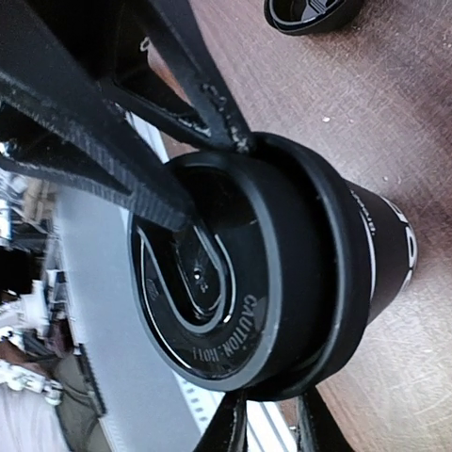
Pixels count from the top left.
lateral and vertical TCP move to the black lid at (332,14) ... 3.8cm right; 13.9cm up
the black lid at (332,14) axial distance ahead of gripper ... 14.1cm
